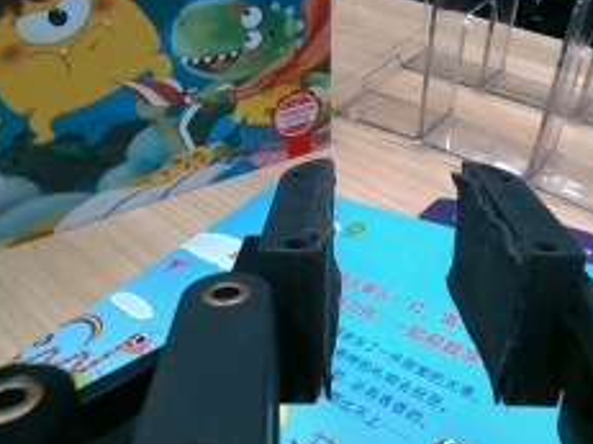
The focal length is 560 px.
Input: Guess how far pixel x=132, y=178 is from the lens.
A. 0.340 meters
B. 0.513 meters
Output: A. 0.340 meters
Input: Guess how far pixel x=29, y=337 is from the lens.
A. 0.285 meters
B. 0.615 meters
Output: A. 0.285 meters
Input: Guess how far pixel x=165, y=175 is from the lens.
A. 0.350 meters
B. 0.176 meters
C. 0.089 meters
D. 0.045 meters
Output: A. 0.350 meters
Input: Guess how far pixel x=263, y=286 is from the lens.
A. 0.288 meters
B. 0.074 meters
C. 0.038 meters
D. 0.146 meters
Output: B. 0.074 meters
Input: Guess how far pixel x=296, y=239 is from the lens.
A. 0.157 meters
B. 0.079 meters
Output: B. 0.079 meters
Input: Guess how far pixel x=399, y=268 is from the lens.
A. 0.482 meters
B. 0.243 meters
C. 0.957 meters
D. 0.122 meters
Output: B. 0.243 meters
